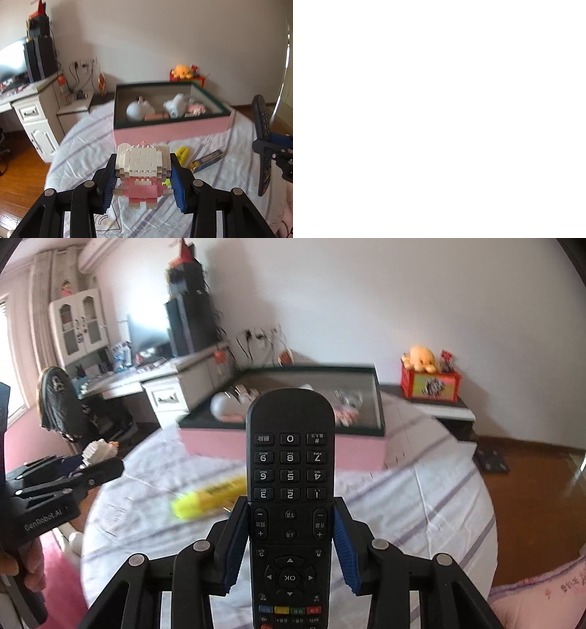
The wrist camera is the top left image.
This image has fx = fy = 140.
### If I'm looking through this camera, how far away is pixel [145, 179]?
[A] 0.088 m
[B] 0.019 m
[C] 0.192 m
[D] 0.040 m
A

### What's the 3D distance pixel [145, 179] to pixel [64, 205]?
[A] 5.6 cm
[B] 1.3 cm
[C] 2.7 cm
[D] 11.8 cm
A

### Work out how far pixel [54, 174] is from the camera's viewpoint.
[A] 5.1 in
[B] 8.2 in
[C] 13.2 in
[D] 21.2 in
B

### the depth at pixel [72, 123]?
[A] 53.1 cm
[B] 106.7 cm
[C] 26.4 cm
B

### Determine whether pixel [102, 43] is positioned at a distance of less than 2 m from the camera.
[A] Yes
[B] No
A

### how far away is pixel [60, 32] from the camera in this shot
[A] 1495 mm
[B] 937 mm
B

